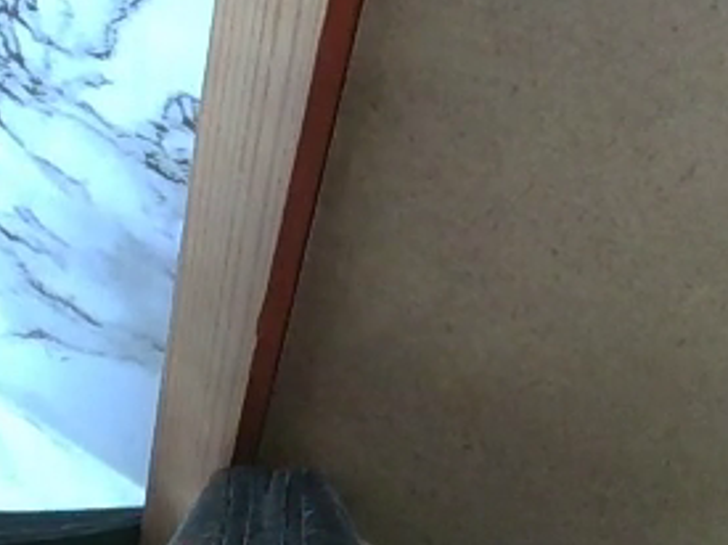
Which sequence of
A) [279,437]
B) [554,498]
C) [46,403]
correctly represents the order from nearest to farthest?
[554,498], [279,437], [46,403]

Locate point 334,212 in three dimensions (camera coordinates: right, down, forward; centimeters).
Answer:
(-0.4, -0.7, 12.9)

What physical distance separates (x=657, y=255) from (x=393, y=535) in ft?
0.191

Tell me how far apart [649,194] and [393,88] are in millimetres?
31

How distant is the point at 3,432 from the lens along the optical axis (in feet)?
0.706

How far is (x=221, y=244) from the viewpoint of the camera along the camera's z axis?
13.4cm

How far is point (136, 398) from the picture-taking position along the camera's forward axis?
185 mm

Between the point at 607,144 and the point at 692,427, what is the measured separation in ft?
0.106

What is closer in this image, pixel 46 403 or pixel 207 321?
pixel 207 321

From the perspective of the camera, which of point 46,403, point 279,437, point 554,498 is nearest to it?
point 554,498

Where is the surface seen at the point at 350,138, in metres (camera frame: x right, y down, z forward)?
(-0.002, -0.015, 0.124)

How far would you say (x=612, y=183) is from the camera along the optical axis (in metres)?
0.109

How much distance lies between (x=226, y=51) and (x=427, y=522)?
67 millimetres

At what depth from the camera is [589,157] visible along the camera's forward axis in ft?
0.359

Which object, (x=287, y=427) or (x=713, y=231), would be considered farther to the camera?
(x=287, y=427)

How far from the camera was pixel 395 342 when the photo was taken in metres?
0.132

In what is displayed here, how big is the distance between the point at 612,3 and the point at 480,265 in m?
0.033

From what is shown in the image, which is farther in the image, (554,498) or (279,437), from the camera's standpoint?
(279,437)

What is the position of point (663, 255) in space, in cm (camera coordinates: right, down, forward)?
(3.1, -0.2, 10.9)

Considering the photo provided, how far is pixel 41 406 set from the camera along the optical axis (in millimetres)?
203

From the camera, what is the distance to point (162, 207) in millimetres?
162

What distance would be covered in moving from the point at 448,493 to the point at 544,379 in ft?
0.078

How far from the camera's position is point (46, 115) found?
16.8 centimetres
